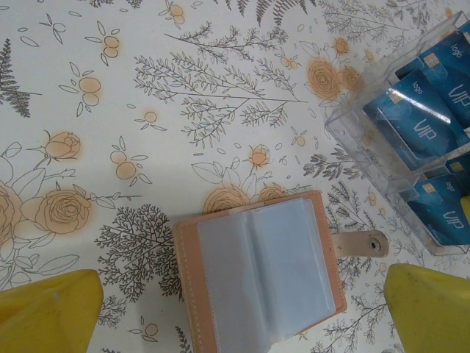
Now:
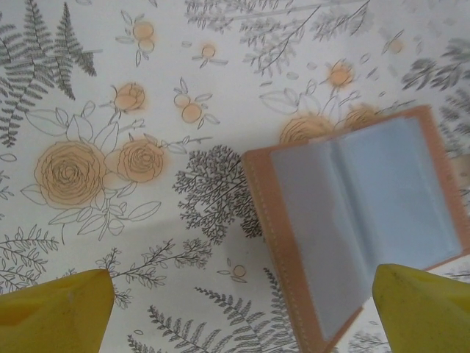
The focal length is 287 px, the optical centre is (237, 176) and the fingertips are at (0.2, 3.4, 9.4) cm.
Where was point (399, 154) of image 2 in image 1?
[297, 227]
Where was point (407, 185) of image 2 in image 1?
[301, 254]
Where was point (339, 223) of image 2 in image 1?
[248, 285]
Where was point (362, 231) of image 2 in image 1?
[265, 292]
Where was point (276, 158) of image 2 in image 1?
[202, 228]
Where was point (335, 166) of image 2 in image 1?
[249, 234]
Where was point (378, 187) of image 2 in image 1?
[280, 254]
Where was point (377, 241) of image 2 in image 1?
[275, 301]
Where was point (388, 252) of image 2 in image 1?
[284, 311]
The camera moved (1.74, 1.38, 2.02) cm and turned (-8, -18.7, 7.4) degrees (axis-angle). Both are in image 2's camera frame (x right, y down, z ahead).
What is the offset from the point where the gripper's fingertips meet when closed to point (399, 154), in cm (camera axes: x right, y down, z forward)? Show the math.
In image 1: (297, 227)
Lens distortion: small
With the camera's turn undone = (297, 227) rotated by (8, 18.7, -7.4) degrees = (409, 175)
Shift in y = 175 - 154 = 21 px
Pixels from centre = 175 - 176 = -1 px
Depth = (focal length * move down - pixels from centre * move ahead) / shift = (287 * 1.38 - (-1) * 2.02) / 21 = (396.06 - (-2.02)) / 21 = 398.08 / 21 = 19.0 cm
Right of the camera = (x - centre x) * depth / focal length = (399 - 237) * 19.0 / 287 = 10.7 cm
Down from the camera = (y - centre y) * depth / focal length = (154 - 176) * 19.0 / 287 = -1.5 cm
From the fingertips = (right, down, depth) - fingertips = (10.7, -1.5, 19.0) - (0.2, 3.4, 9.4) = (10.5, -4.9, 9.6) cm
Between the fingers? no
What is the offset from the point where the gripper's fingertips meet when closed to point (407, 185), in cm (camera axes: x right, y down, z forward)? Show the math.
In image 1: (301, 254)
Lens distortion: small
With the camera's turn undone = (301, 254) rotated by (8, 18.7, -7.4) degrees = (416, 204)
Shift in y = 204 - 185 = 19 px
Pixels from centre = 204 - 176 = 28 px
Depth = (focal length * move down - pixels from centre * move ahead) / shift = (287 * 1.38 - 28 * 2.02) / 19 = (396.06 - 56.56) / 19 = 339.5 / 19 = 17.9 cm
Right of the camera = (x - centre x) * depth / focal length = (407 - 237) * 17.9 / 287 = 10.6 cm
Down from the camera = (y - centre y) * depth / focal length = (185 - 176) * 17.9 / 287 = 0.6 cm
From the fingertips = (right, down, depth) - fingertips = (10.6, 0.6, 17.9) - (0.2, 3.4, 9.4) = (10.4, -2.8, 8.5) cm
Between the fingers? no
